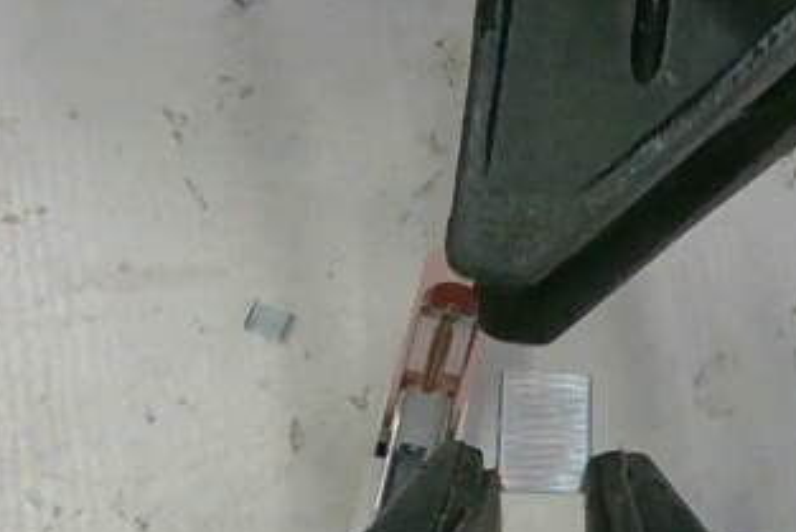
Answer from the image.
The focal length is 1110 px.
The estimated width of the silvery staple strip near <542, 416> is 0.012 m.
